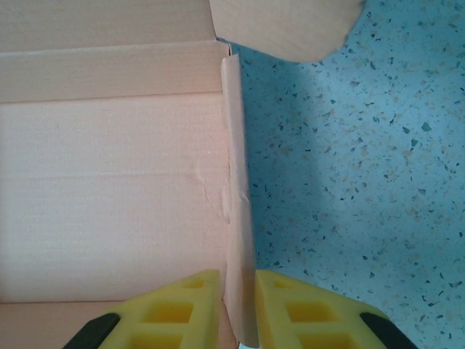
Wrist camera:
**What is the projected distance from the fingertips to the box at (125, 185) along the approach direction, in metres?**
About 0.054 metres

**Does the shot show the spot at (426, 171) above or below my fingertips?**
Above

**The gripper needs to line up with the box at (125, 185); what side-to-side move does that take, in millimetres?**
Left by 54 millimetres

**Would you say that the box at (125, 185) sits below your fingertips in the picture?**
No

